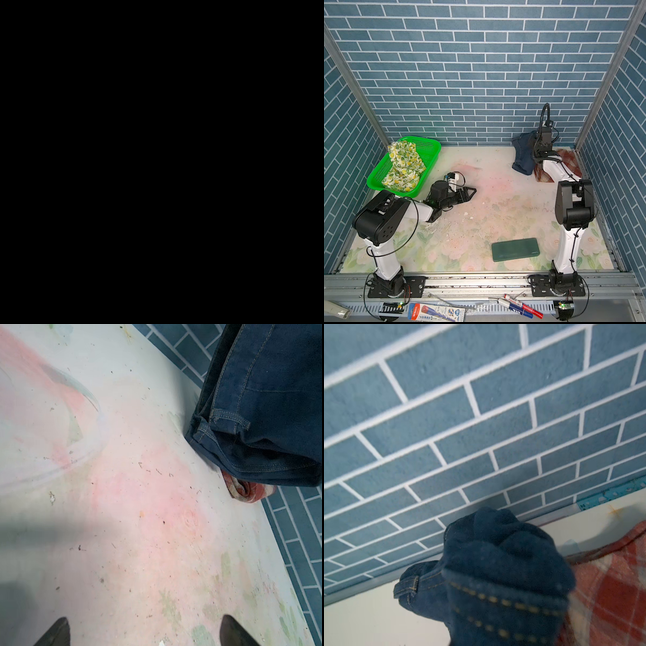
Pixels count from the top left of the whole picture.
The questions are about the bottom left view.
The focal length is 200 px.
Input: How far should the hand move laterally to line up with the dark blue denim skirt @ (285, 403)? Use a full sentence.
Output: With respect to the gripper tips, the lateral displacement of the dark blue denim skirt @ (285, 403) is 21.1 cm to the right.
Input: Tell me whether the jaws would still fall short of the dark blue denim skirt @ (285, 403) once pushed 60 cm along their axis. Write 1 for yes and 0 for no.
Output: 0
